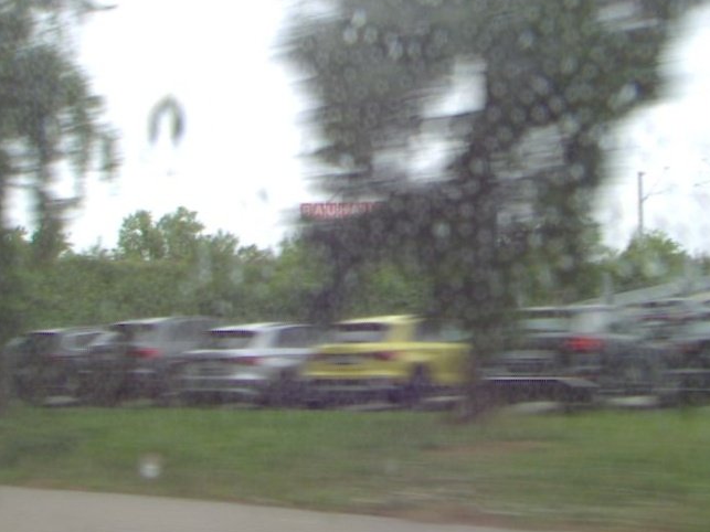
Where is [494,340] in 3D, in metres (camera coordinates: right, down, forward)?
(1.31, 0.69, 10.21)

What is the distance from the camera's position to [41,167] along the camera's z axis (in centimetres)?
1639

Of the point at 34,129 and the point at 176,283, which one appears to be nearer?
the point at 34,129

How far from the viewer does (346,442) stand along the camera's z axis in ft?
36.9

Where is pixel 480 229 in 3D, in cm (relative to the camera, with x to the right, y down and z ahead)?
(122, -33, 1061)

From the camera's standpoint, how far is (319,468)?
10567mm

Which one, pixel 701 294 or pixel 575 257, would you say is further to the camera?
pixel 701 294

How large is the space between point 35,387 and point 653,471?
13881mm

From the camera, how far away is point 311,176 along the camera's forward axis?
11.7 meters

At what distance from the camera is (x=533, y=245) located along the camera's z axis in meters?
10.7

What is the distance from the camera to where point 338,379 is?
15.8m

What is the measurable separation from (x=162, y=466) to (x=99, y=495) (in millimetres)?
873

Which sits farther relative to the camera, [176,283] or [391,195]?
[176,283]

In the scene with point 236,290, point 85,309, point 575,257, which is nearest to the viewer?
point 575,257

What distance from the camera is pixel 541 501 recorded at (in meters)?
8.85

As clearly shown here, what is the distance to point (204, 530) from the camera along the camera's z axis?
895 centimetres

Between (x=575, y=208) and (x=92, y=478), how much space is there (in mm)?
5799

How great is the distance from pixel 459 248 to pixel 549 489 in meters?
2.54

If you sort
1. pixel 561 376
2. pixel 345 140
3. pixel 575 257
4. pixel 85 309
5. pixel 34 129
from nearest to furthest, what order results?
pixel 345 140, pixel 575 257, pixel 561 376, pixel 34 129, pixel 85 309

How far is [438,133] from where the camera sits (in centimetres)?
1333

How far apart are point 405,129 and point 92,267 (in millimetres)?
49188

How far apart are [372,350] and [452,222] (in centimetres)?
515

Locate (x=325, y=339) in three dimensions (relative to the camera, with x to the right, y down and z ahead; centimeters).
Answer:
(-30, 73, 1103)
